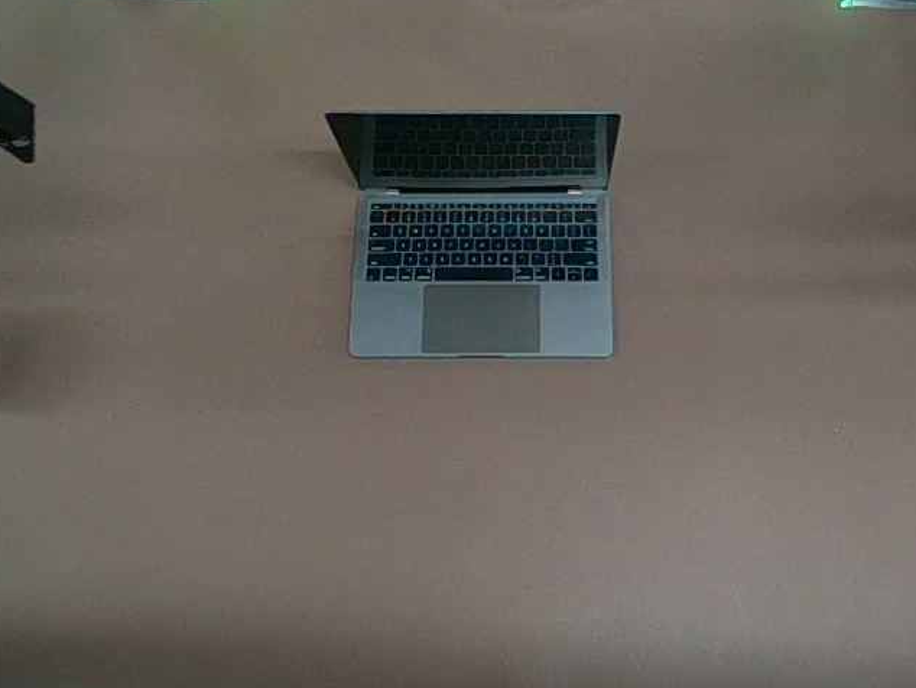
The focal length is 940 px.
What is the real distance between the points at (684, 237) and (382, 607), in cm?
55.0
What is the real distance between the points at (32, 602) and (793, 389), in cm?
86.4
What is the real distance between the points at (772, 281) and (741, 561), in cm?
33.0
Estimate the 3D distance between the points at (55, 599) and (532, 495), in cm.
52.0
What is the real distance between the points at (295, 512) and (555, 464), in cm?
29.1
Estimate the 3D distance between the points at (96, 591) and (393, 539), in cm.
32.0
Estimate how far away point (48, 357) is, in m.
1.09
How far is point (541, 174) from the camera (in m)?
1.15
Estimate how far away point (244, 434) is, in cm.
106.1
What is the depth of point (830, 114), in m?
1.19
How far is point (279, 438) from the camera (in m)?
1.06
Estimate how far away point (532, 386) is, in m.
1.08
